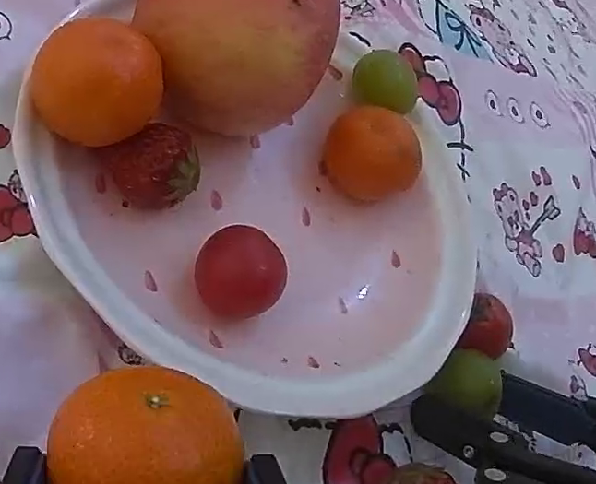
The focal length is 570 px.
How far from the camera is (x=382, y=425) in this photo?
21.0 centimetres

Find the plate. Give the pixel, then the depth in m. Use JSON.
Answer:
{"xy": [408, 332], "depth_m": 0.226}

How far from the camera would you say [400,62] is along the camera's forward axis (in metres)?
0.261

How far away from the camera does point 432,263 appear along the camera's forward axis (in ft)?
0.822

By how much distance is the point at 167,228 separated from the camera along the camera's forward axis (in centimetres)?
20.6

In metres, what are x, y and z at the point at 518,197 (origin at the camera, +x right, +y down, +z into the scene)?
(0.129, -0.028, 0.314)

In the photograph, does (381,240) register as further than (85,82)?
Yes

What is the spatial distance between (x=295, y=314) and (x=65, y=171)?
0.330 ft

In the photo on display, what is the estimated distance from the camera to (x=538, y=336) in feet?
0.914

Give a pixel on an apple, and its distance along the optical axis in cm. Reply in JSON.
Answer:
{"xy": [237, 32], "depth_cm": 17.9}

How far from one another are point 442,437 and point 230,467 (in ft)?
0.402

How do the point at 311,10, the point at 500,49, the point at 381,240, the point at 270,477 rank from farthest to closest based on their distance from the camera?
the point at 500,49, the point at 381,240, the point at 311,10, the point at 270,477

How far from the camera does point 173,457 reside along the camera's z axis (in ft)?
0.319

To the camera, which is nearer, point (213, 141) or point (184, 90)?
point (184, 90)

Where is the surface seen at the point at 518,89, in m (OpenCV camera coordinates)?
(0.150, -0.102, 0.351)

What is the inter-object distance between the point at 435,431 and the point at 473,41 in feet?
0.833

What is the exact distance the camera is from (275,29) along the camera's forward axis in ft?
0.593

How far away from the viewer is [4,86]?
7.16 inches

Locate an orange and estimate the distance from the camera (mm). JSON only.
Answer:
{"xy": [145, 461], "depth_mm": 94}

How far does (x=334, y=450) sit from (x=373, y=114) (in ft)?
0.457
